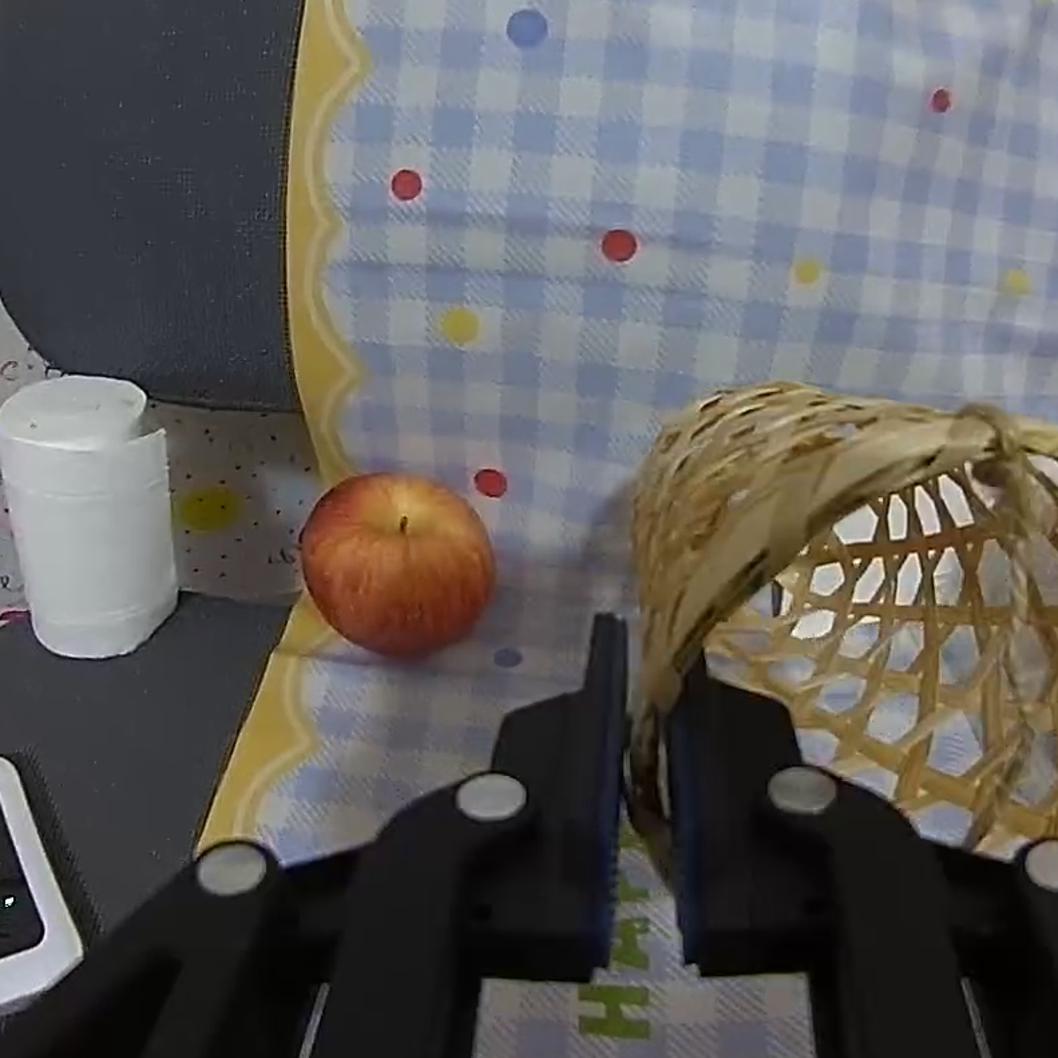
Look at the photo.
The 3D distance between the red apple at pixel (399, 563) and the white paper roll at pixel (86, 533) comes to 0.132 metres.
The 3D distance between the grey chair at pixel (147, 139) and the blue checked cloth at pixel (777, 139) comes to 0.253 metres.
Measured across, the red apple comes to 0.084 metres.
The camera is separated from the white paper roll by 0.273 metres.
